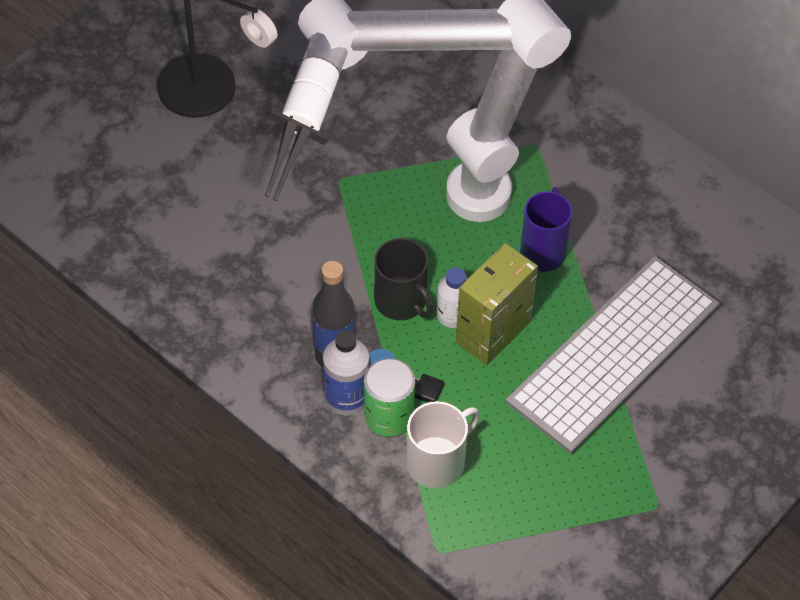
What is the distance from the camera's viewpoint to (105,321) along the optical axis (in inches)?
162.48

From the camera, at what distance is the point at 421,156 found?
10.698ft

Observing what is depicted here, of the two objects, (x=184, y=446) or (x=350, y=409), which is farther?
(x=184, y=446)

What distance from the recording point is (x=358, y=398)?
2963mm

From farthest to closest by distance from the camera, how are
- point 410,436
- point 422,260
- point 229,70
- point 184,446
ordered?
point 184,446, point 229,70, point 422,260, point 410,436

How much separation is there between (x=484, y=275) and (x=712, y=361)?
391 millimetres

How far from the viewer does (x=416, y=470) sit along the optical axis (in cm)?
290.5

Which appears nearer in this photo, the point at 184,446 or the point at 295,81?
the point at 295,81

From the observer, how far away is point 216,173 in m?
3.236

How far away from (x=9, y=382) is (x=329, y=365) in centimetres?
133.5

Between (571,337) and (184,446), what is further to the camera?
(184,446)

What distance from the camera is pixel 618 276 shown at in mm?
3138

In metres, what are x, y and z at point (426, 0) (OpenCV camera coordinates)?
(0.046, -0.516, 3.444)

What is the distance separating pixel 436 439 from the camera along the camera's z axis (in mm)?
2969

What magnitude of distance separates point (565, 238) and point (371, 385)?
1.365 feet

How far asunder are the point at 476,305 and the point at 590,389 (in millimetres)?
227

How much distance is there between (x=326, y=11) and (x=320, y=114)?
167mm

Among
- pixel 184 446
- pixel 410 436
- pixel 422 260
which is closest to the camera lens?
pixel 410 436

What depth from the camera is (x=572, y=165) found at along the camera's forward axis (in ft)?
10.680

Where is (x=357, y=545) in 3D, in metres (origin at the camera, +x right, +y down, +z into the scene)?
(-0.082, 0.474, 3.857)

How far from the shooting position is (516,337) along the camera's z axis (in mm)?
3073

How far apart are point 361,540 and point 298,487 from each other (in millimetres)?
169

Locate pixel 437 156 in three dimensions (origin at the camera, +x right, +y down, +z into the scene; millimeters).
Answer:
(61, -234, 3261)
